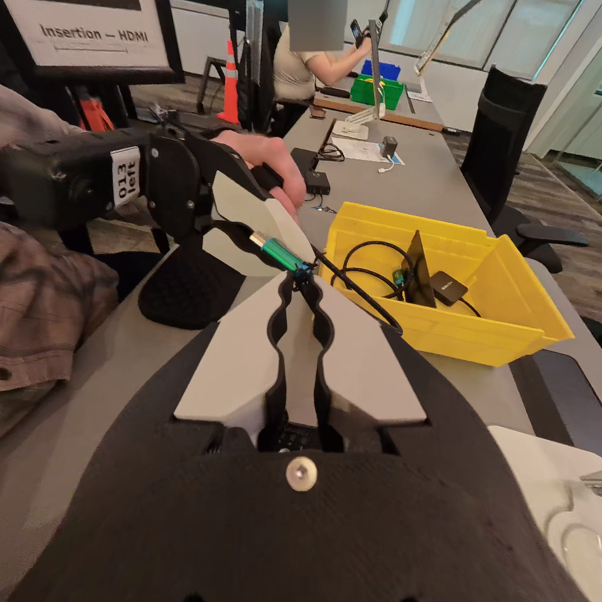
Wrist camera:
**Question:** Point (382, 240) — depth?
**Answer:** It's roughly 46.0 centimetres from the lens.

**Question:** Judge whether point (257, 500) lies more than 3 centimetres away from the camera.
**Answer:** Yep.

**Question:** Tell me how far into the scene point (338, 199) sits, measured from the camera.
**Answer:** It's roughly 76.6 centimetres from the lens.

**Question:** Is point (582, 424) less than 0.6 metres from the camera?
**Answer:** Yep.

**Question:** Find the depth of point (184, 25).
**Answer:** 351.9 centimetres from the camera.

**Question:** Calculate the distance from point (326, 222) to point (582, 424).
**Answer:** Roughly 52.1 centimetres in a straight line.

